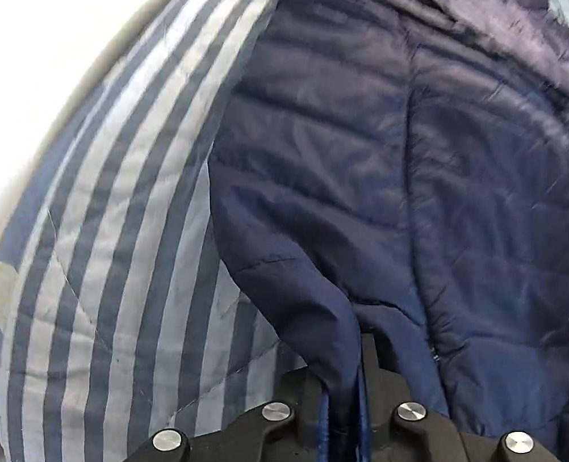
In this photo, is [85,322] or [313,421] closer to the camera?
[313,421]

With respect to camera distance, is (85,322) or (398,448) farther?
(85,322)

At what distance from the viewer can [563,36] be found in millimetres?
367

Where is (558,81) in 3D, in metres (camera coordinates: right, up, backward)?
(0.292, 0.176, -0.270)

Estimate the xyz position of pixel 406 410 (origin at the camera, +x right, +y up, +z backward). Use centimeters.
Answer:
(2.7, -4.1, -6.8)

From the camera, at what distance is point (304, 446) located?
2.58 inches

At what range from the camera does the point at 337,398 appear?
84 mm

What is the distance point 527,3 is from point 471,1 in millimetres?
209

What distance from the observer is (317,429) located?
0.226ft

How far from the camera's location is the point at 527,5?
1.244 ft

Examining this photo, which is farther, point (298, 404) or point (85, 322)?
point (85, 322)

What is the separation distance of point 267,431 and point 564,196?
0.230m

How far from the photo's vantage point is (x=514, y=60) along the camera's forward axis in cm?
26.6

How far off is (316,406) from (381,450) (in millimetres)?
19

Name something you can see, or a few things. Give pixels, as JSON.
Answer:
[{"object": "blue-and-white striped bedspread", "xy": [111, 236]}, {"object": "navy quilted puffer jacket", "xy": [452, 192]}]

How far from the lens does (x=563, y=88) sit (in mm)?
266

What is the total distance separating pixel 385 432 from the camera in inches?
2.56

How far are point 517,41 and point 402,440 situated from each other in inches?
16.65
